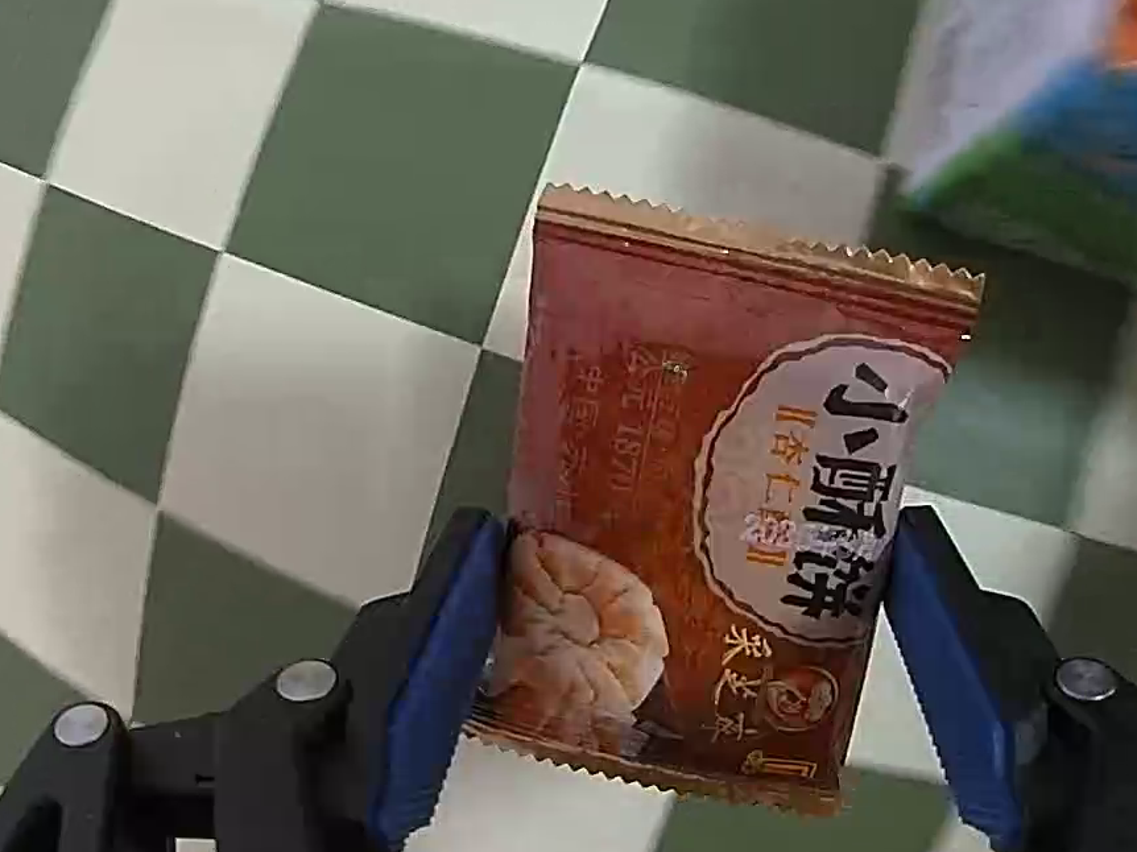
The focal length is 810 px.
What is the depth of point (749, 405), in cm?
10.8
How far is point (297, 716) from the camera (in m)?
0.068
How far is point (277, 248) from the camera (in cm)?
18.8
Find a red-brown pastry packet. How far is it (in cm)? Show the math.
Position in the image: (731, 392)
Endpoints: (514, 466), (888, 543)
Size in the image = sqrt((888 - 514)^2 + (543 - 466)^2) = 382 px
True size: about 5.4 cm
Distance = focal length * true size / size in the image = 810 * 5.4 / 382 = 11.5 cm
